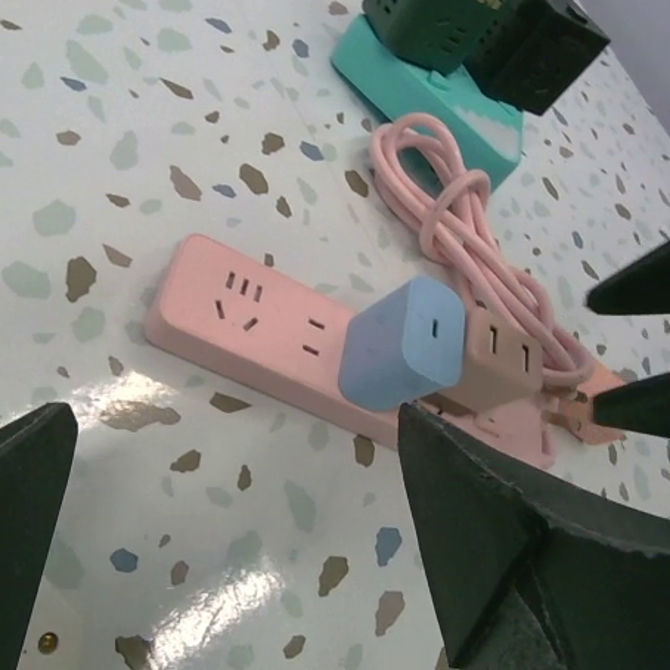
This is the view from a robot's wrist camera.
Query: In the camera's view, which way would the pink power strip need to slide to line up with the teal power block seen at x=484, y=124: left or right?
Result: Right
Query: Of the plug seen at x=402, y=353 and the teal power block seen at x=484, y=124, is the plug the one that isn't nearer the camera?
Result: No
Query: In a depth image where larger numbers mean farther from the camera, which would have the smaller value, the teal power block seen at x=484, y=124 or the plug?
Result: The plug
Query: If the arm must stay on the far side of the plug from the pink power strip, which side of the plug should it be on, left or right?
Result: Right
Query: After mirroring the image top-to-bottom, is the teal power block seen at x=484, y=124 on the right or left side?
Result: Right
